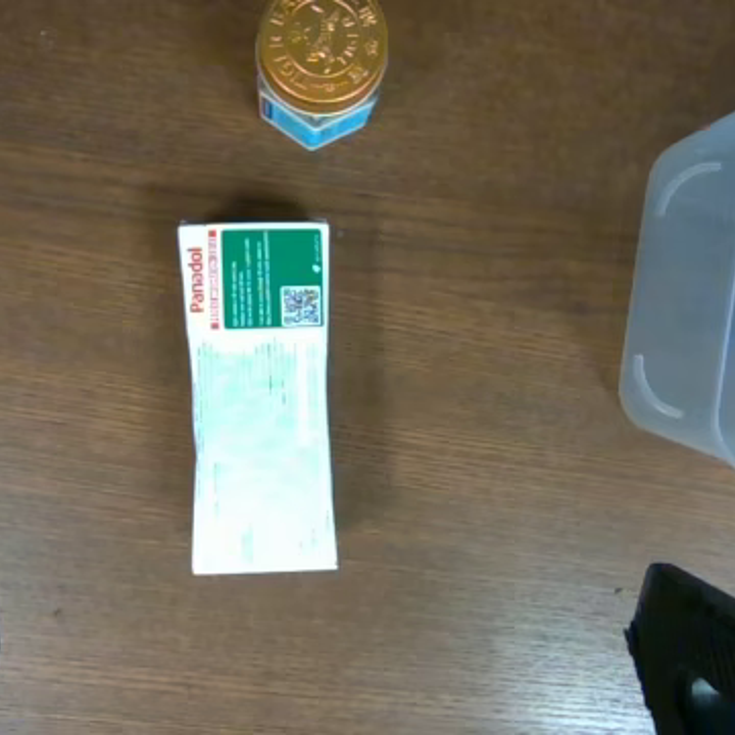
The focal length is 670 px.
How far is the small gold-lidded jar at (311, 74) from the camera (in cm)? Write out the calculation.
Physical size ≈ 3.9 cm
Edge pixels: (258, 74), (384, 74)
Apparent size = 384 − 258 = 126 px
Depth = focal length × physical size ÷ apparent size = 670 × 3.9 ÷ 126 = 20.7 cm
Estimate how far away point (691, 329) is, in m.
0.221
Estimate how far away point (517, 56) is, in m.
0.252
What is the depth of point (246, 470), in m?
0.225
